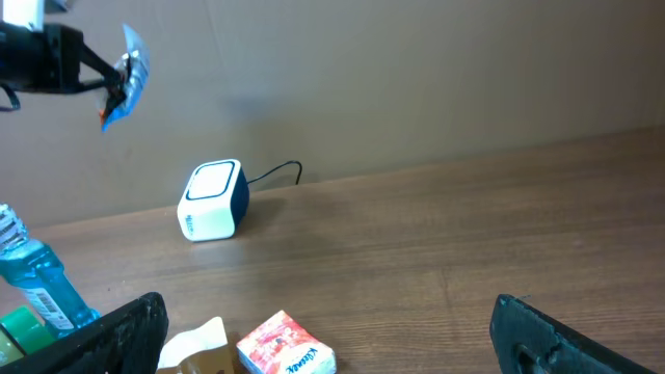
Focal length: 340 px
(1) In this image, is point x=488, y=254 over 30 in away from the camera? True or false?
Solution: False
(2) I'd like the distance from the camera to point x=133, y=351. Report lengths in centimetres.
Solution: That's 8.0 cm.
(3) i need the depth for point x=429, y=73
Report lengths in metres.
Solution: Roughly 0.553 m.
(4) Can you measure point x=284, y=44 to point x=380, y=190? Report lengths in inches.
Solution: That's roughly 11.3 in.
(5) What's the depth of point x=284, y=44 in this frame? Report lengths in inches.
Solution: About 21.6 in.
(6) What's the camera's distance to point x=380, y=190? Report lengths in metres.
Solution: Looks like 0.560 m.
